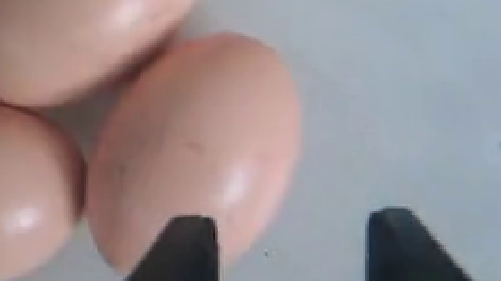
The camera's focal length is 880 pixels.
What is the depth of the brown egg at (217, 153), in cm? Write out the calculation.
Real size: about 4.3 cm
Opposite edges: (93, 153), (299, 153)
Size in pixels = 299 - 93 = 206 px
Depth = focal length * real size / size in pixels = 880 * 4.3 / 206 = 18.4 cm
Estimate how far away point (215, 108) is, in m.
0.176
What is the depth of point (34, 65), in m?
0.184
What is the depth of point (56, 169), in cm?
18.6
